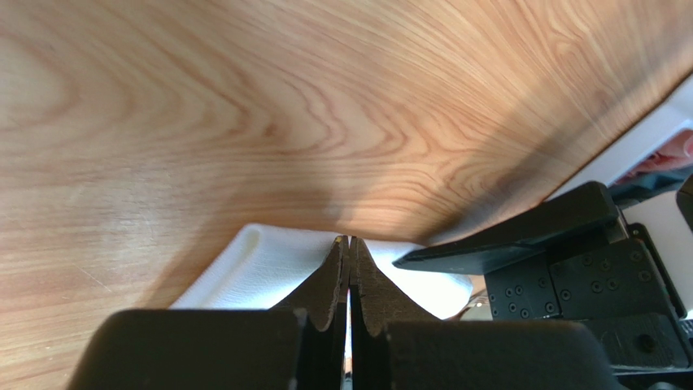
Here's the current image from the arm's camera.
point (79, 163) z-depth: 7.7 centimetres
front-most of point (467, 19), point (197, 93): Point (197, 93)
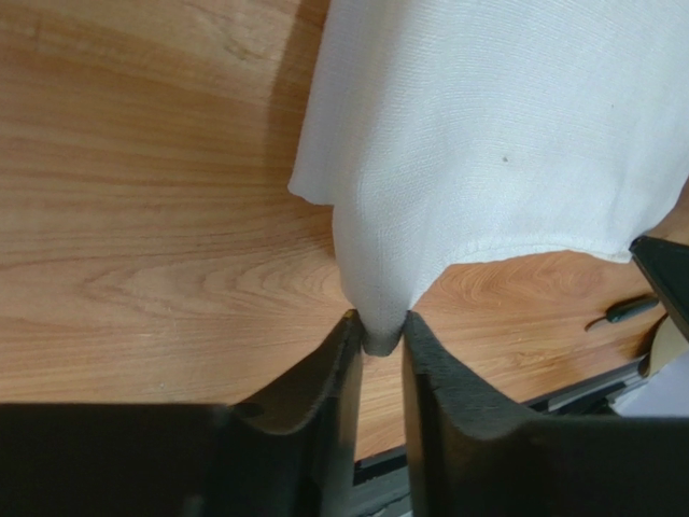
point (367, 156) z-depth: 12.6 centimetres
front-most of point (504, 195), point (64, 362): Point (64, 362)
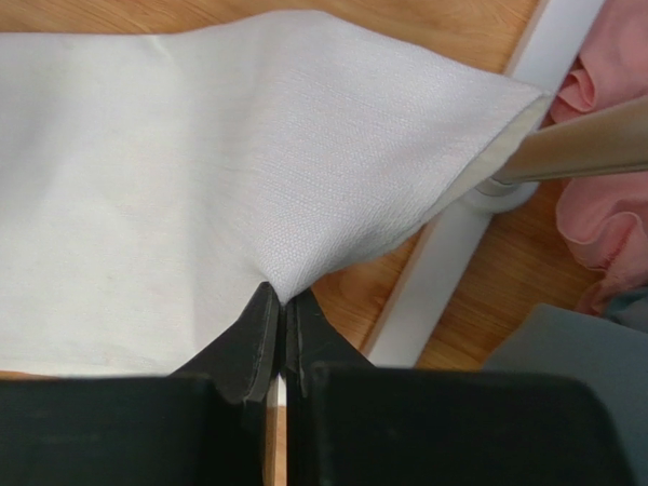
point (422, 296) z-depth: 30.1 centimetres
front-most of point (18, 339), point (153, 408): Point (153, 408)
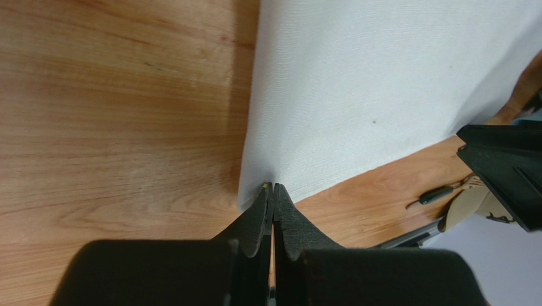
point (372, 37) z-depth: 11.9 centimetres
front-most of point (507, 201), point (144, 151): Point (144, 151)
